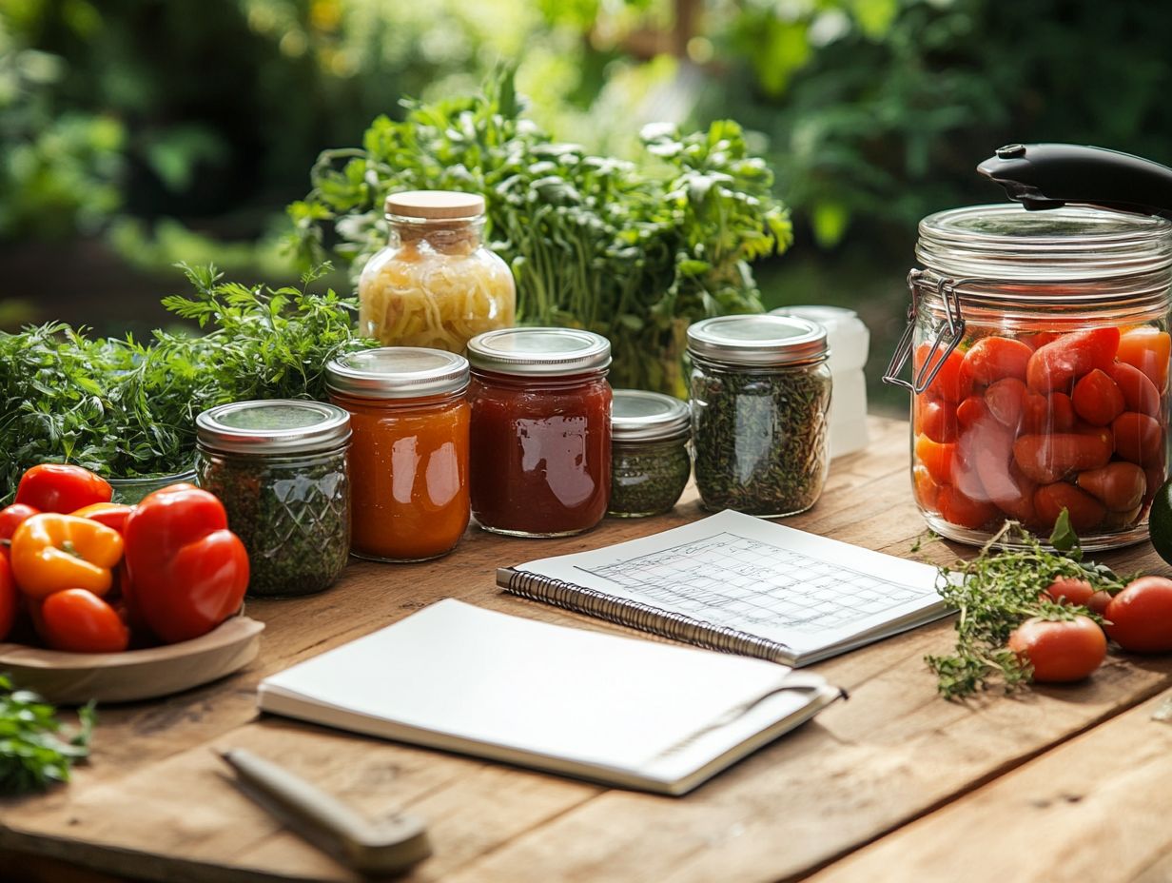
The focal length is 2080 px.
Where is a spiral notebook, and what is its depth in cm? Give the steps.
Location: (740, 589)
Opposite edges: (497, 575), (944, 603)
Size in pixels = √((944 - 497)² + (603 - 575)²) = 448 px
Physical size ≈ 23.5 cm
Depth = focal length × physical size / size in pixels = 2080 × 23.5 / 448 = 109.1 cm
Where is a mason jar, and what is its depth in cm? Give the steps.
Location: (540, 429)
Opposite edges: (538, 328), (540, 535)
Size in pixels = √((540 - 538)² + (535 - 328)²) = 207 px
Physical size ≈ 11.6 cm
Depth = focal length × physical size / size in pixels = 2080 × 11.6 / 207 = 116.6 cm
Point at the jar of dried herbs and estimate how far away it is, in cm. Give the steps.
Location: (758, 412)
Opposite edges: (756, 316), (763, 515)
Size in pixels = √((763 - 756)² + (515 - 316)²) = 199 px
Physical size ≈ 11.5 cm
Depth = focal length × physical size / size in pixels = 2080 × 11.5 / 199 = 120.2 cm
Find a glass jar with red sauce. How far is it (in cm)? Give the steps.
Location: (405, 450)
Opposite edges: (399, 347), (413, 559)
Size in pixels = √((413 - 399)² + (559 - 347)²) = 212 px
Physical size ≈ 11.4 cm
Depth = focal length × physical size / size in pixels = 2080 × 11.4 / 212 = 111.8 cm
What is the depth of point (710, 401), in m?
1.202
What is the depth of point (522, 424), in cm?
115.7
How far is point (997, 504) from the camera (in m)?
1.144
